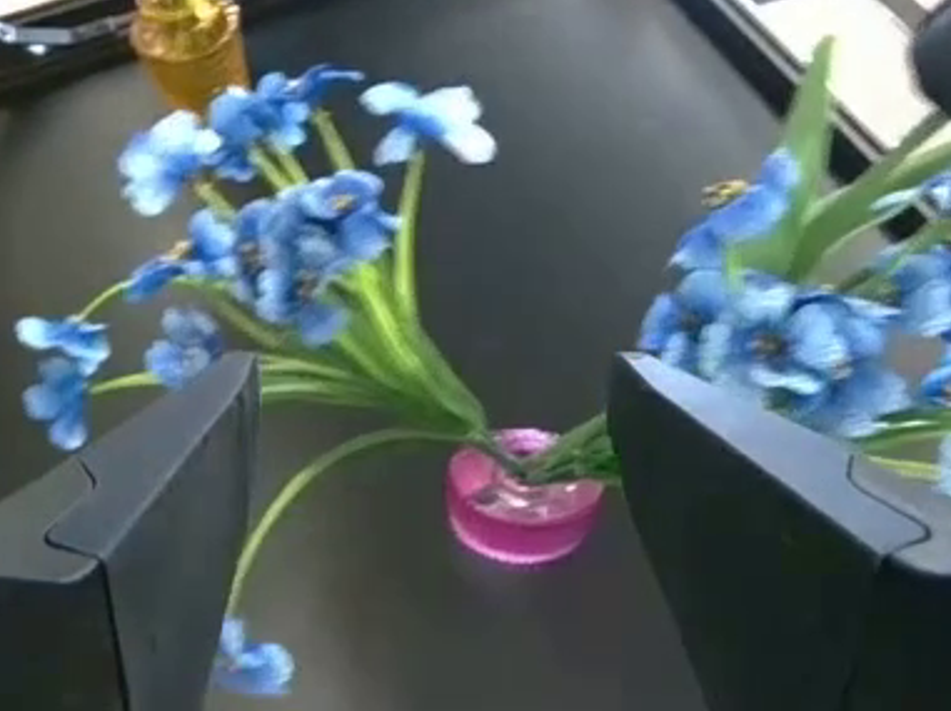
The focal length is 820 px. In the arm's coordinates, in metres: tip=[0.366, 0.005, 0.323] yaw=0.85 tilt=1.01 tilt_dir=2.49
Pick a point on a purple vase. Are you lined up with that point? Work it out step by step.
Purple vase: at (527, 495)
Going straight down, the gripper lands: below the picture
Gap right in the picture ~ 0.026 m
Gap up in the picture ~ 0.080 m
Picture right, in the arm's axes = (cos(yaw), sin(yaw)) = (cos(0.85), sin(0.85)) = (0.660, 0.751)
Picture up, in the arm's axes = (-sin(yaw), cos(yaw)) = (-0.751, 0.660)
Move = gap right * picture right + gap up * picture up = 0.026 * (0.660, 0.751) + 0.080 * (-0.751, 0.660) = (-0.043, 0.072) m
Target = tip + move = (0.366, 0.005) + (-0.043, 0.072) = (0.323, 0.077) m
Length of the move = sqrt((-0.043)**2 + 0.072**2) = 0.084 m
Lined up (within 0.02 m)? 0.084 >= 0.02, so no
